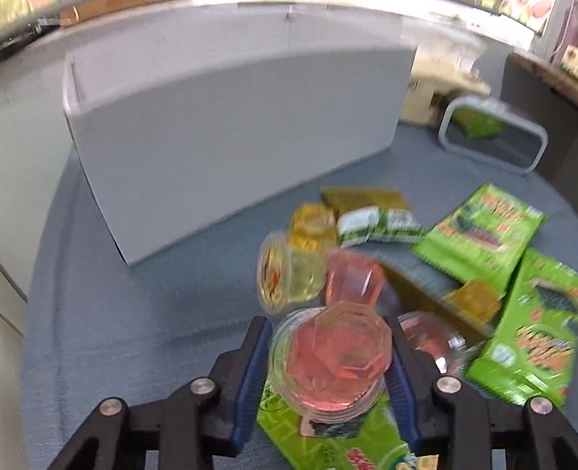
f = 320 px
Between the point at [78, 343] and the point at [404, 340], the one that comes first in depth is the point at [404, 340].
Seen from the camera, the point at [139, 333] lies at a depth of 17.7 centimeters.
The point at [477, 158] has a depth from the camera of 33.3 centimeters.
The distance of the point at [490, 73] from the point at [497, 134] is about 42.8 centimeters.
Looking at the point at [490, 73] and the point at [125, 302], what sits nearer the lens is the point at [125, 302].
